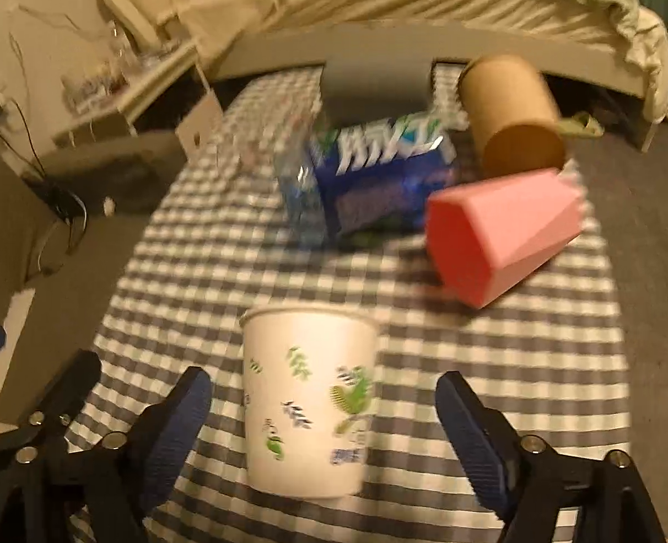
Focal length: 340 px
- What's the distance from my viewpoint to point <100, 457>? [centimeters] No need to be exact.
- Its depth is about 6 cm.
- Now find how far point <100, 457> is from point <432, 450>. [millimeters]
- Around 157 mm, point to point.
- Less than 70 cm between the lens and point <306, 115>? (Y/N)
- Y
